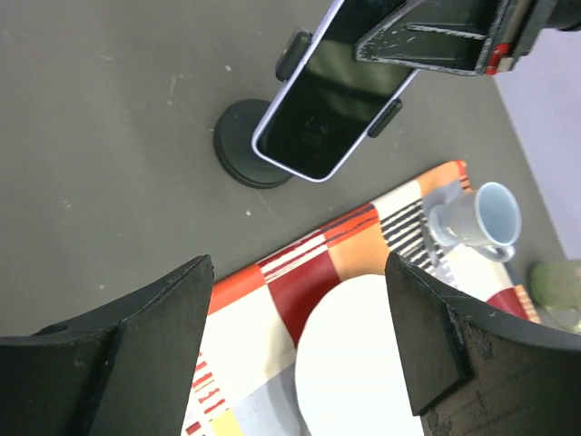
What's farther from the viewpoint: the surface at <320, 419> or the surface at <382, 378>?
Answer: the surface at <382, 378>
What distance is the surface at <550, 22> from the camera at?
Answer: 21.3cm
Between the surface at <264, 164> and the phone located at <329, 99>, what's the distance?
Answer: 17.2cm
what depth is the phone located at <329, 99> at
Answer: 26.2cm
If you measured straight from the surface at <382, 378> to the surface at <448, 132> with a ruler, what would you get?
Answer: 41.4cm
How far off is the surface at <349, 98> from whoever took this picture?
Answer: 26.1cm
i need the depth for the surface at <448, 132>
Answer: 60.3cm
From the surface at <162, 164>, how far is the surface at <349, 98>?
Answer: 22.5cm
